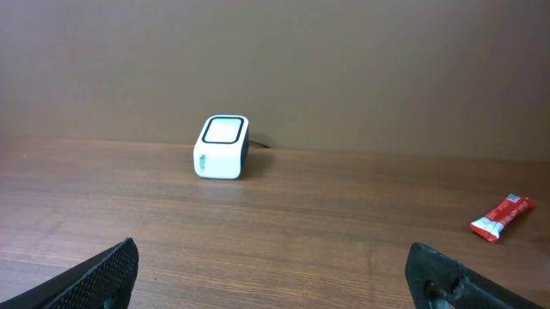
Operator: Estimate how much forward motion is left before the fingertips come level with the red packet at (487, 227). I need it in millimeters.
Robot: around 227 millimeters
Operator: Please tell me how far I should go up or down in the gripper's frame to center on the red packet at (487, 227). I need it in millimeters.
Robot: 172 millimeters down
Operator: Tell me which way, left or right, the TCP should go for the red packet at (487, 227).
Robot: right
